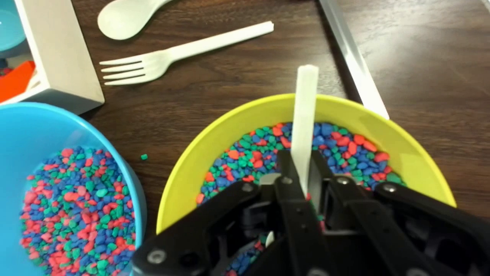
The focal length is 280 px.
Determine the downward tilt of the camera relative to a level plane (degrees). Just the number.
81

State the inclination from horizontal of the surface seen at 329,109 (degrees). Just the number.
67

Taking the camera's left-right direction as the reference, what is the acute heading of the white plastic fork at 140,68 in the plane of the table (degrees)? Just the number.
11

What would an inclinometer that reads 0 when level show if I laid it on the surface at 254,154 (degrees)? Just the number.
17

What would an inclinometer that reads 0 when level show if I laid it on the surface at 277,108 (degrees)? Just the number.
67

